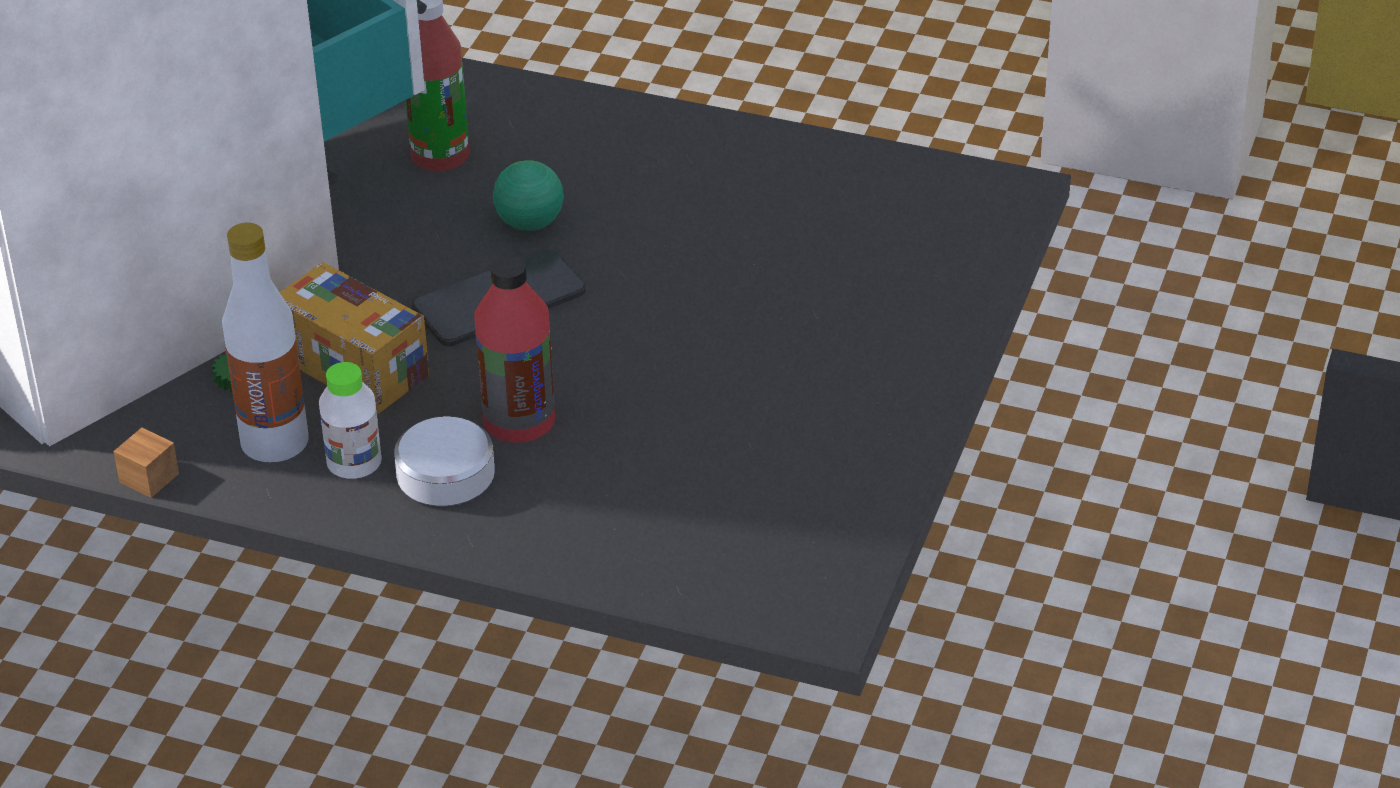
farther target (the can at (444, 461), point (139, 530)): point (139, 530)
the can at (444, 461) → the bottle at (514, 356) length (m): 0.1
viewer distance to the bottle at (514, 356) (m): 2.6
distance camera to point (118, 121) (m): 2.6
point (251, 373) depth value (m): 2.6
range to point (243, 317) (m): 2.6
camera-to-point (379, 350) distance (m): 2.7
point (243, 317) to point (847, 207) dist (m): 0.6
